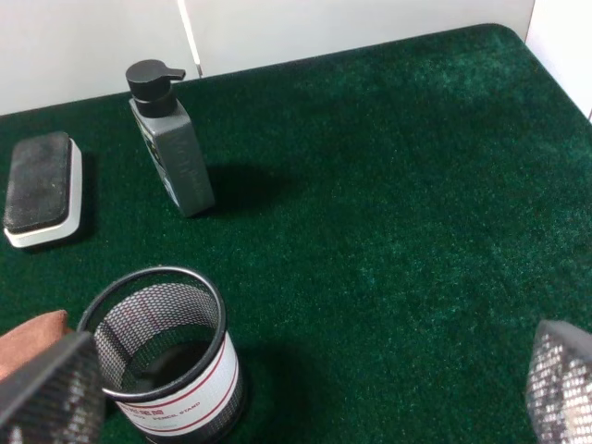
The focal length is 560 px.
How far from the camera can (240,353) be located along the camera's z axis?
0.423m

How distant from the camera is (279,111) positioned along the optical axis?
60.9 centimetres

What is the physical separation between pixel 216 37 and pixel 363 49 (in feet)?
0.563

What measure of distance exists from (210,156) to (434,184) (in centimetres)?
22.2

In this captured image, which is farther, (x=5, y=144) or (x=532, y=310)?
(x=5, y=144)

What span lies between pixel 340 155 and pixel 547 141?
0.196 meters

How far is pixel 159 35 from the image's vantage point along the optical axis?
0.635 m

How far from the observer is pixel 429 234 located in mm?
482

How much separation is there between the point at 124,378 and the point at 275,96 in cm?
35.7

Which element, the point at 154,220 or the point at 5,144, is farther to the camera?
the point at 5,144

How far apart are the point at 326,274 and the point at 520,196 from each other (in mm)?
189

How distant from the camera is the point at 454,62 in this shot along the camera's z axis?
640mm

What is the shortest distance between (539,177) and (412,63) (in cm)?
21.2

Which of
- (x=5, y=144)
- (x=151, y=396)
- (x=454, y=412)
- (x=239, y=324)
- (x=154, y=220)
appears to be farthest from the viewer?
(x=5, y=144)

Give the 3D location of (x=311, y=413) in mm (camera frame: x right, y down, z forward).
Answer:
(9, 131, 390)

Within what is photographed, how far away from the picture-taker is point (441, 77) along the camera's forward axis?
2.047 feet

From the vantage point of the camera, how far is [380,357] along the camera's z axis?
41.2cm

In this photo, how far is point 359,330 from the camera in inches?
16.84

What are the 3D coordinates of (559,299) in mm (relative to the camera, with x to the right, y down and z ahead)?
(198, 58, 431)

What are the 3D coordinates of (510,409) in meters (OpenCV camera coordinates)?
(0.142, 0.125, 0.381)

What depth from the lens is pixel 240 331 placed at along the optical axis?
0.436 metres

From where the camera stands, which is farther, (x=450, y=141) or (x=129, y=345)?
(x=450, y=141)

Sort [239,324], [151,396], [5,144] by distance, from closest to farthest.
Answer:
[151,396] < [239,324] < [5,144]
